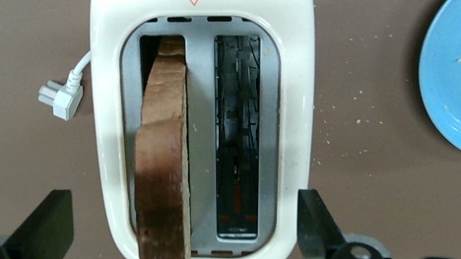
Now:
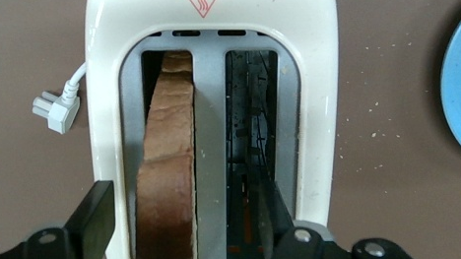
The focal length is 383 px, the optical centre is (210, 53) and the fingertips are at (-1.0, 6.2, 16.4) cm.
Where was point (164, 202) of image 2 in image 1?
[159, 155]
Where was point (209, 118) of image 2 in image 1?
[200, 96]
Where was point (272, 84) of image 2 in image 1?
[258, 69]
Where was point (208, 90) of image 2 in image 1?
[199, 70]
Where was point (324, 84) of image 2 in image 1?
[302, 63]
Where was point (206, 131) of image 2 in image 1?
[197, 107]
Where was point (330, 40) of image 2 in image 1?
[307, 26]
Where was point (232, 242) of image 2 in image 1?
[223, 212]
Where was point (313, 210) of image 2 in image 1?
[293, 178]
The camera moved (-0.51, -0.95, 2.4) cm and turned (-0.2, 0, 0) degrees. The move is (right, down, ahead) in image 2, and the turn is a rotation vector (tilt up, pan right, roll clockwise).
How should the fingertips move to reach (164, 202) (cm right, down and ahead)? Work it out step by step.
Same point in image 1: (159, 155)
Lens distortion: small
Corrected for the turn = (159, 155) rotated by (0.2, 0, 0) degrees = (159, 154)
Disparity in y = 154 - 202 = -48 px
Pixels from centre = 154 - 53 = 101 px
Depth = (focal length × move down - pixels from centre × move ahead) / disparity = (383 × (-0.95) - 101 × 2.4) / (-48) = (-363.85 - 242.4) / (-48) = -606.25 / (-48) = 12.6 cm
Right of the camera = (x - centre x) × depth / focal length = (164 - 210) × 12.6 / 383 = -1.5 cm
Down from the camera = (y - centre y) × depth / focal length = (202 - 53) × 12.6 / 383 = 4.9 cm
Offset = (right, down, depth) - fingertips = (-1.5, 4.9, 12.6) - (-1.0, 6.2, 16.4) = (-0.5, -1.3, -3.8) cm
Would the fingertips close on that exact spot? maybe
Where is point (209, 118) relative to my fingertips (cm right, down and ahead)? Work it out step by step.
Same point in image 1: (200, 96)
Lens distortion: small
Corrected for the turn = (200, 96) rotated by (0.2, 0, 0) degrees = (200, 95)
Disparity in y = 95 - 118 = -23 px
Pixels from centre = 95 - 53 = 42 px
Depth = (focal length × move down - pixels from centre × move ahead) / disparity = (383 × (-0.95) - 42 × 2.4) / (-23) = (-363.85 - 100.8) / (-23) = -464.65 / (-23) = 20.2 cm
Right of the camera = (x - centre x) × depth / focal length = (209 - 210) × 20.2 / 383 = -0.1 cm
Down from the camera = (y - centre y) × depth / focal length = (118 - 53) × 20.2 / 383 = 3.4 cm
Offset = (right, down, depth) - fingertips = (-0.1, 3.4, 20.2) - (-1.0, 6.2, 16.4) = (0.9, -2.8, 3.8) cm
Would the fingertips close on that exact spot? no
